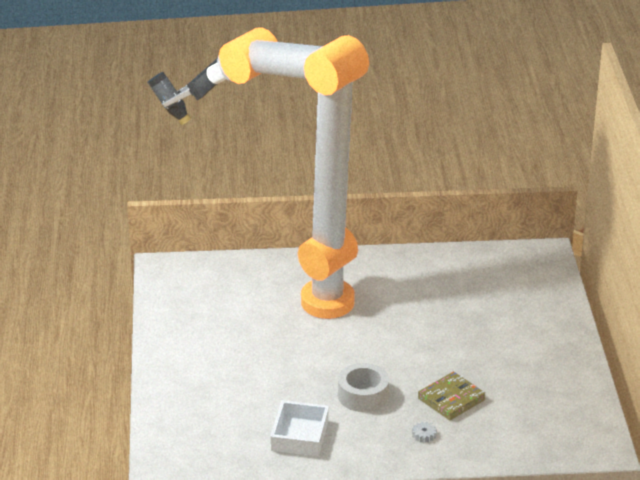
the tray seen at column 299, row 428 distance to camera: 4.0 m
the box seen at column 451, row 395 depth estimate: 4.1 m
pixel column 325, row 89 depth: 4.0 m
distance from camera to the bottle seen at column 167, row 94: 4.4 m
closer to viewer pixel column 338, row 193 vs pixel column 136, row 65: Pixel column 338, row 193
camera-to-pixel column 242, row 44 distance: 4.2 m
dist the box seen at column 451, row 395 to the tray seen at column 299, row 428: 0.3 m
